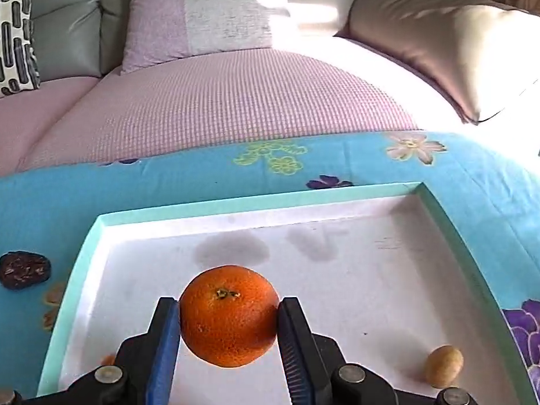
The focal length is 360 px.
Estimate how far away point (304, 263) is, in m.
0.269
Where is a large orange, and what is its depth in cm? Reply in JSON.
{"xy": [227, 308], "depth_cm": 11.5}
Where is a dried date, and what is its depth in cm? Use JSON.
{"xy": [18, 268], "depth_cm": 27.9}
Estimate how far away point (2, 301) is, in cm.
27.8
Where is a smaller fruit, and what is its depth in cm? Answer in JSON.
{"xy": [444, 363], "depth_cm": 16.4}
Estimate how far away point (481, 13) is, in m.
0.423
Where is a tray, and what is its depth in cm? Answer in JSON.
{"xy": [382, 277], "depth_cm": 24.7}
